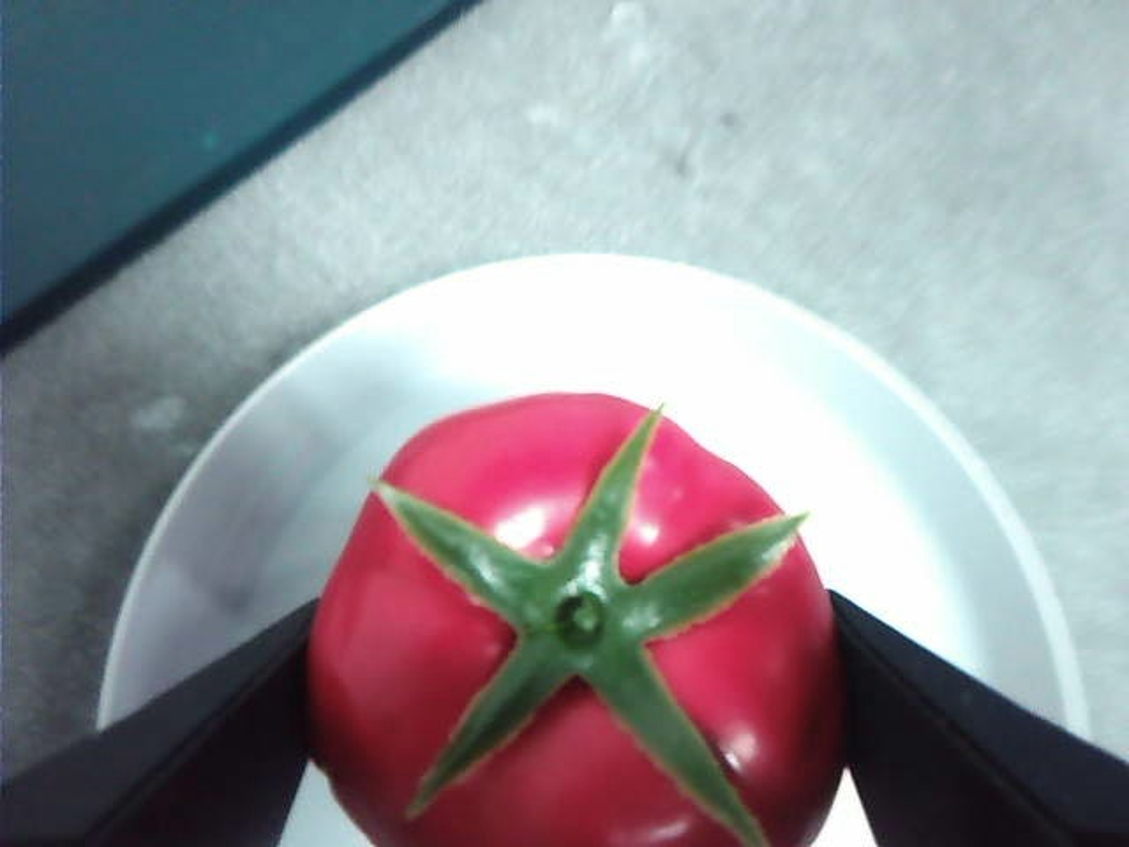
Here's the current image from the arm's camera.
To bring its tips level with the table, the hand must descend 55mm.
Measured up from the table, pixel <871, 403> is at 15mm.
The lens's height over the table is 179mm.
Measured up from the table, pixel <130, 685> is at 17mm.
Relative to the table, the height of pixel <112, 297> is 0mm.
